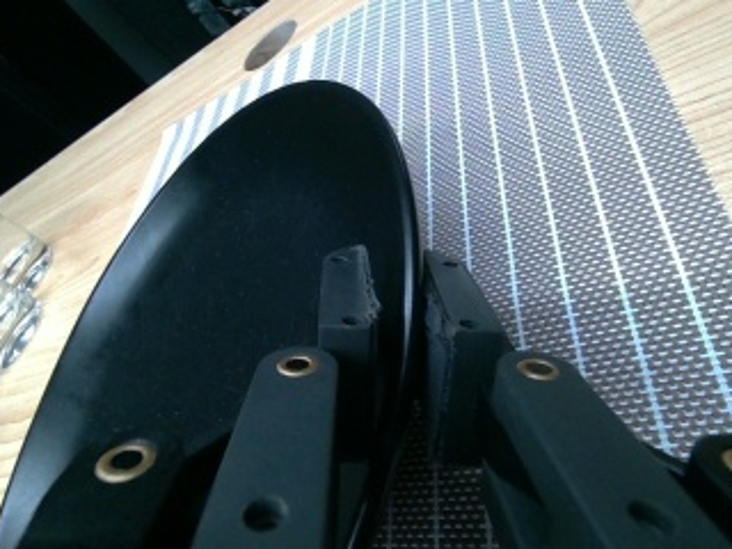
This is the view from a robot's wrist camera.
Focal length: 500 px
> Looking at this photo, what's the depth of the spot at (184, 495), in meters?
about 0.057 meters
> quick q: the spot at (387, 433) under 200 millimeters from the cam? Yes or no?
yes
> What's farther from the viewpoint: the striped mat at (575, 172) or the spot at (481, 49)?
the spot at (481, 49)
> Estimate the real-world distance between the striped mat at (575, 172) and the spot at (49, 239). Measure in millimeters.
about 437 millimeters
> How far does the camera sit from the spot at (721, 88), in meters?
about 0.137 meters
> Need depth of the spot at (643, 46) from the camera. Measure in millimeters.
about 160 millimeters
